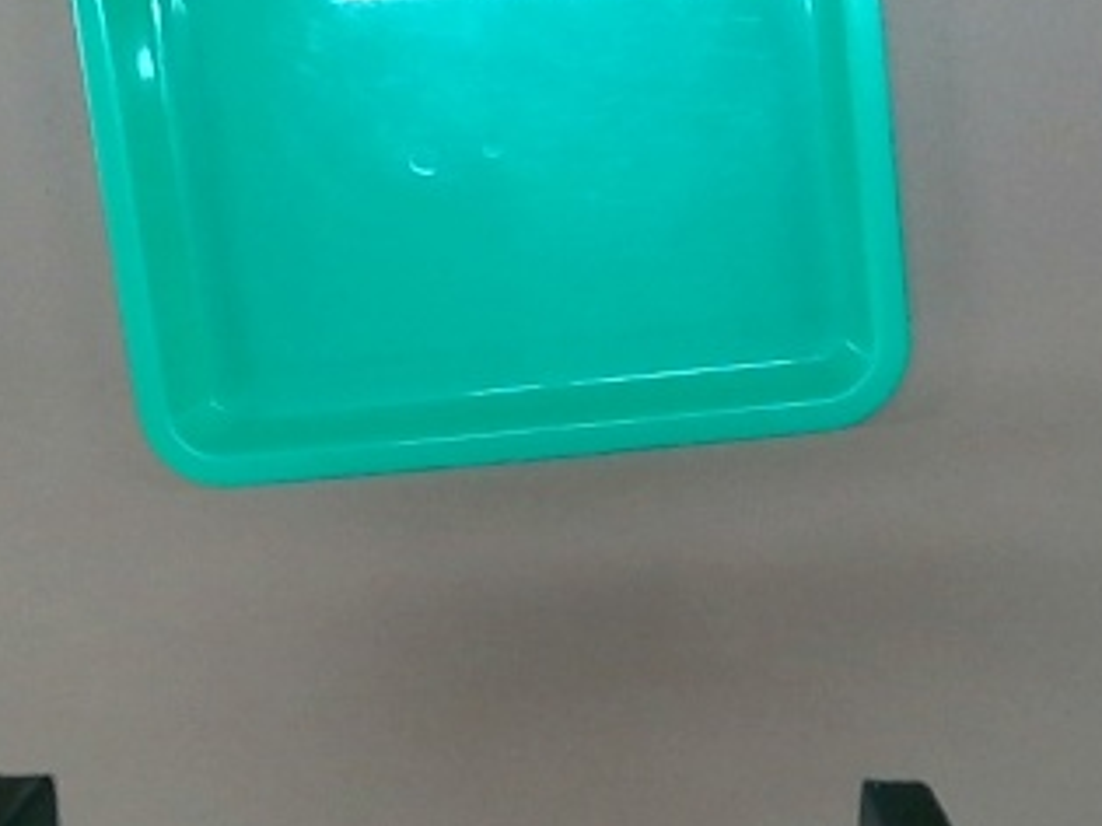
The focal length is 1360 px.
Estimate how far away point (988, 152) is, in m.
0.572
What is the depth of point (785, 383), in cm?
57.7
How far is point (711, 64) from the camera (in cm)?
57.5
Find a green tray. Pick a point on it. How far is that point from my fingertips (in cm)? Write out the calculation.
Where the fingertips would meet: at (464, 811), depth ≈ 16.4 cm
Green tray: at (484, 127), depth ≈ 58.7 cm
Forward = object depth - fingertip depth = 58.7 - 16.4 = 42.3 cm
Right of the fingertips ≈ -1.8 cm
Down from the fingertips ≈ -13.6 cm
Distance = sqrt(forward^2 + right^2 + down^2) = sqrt(42.3^2 + (-1.8)^2 + (-13.6)^2) = 44.5 cm
